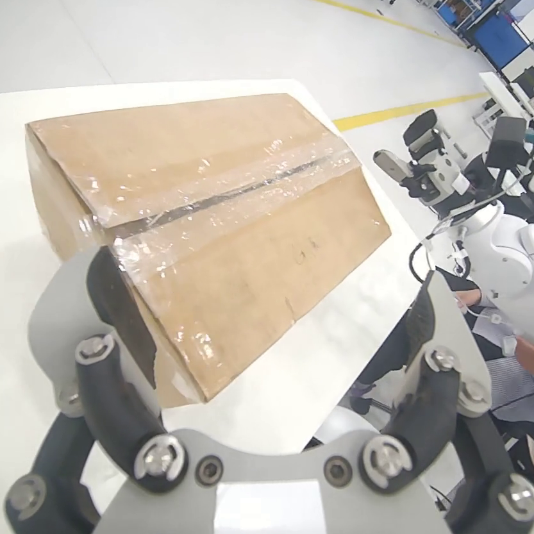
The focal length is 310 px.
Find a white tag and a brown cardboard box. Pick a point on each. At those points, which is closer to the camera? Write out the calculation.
White tag: pixel (268, 529), depth ≈ 5.1 cm
Brown cardboard box: pixel (232, 211), depth ≈ 25.1 cm
Comparison: 5.1 < 25.1
Answer: white tag
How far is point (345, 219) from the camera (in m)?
0.343
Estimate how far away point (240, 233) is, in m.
0.251
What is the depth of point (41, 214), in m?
0.290
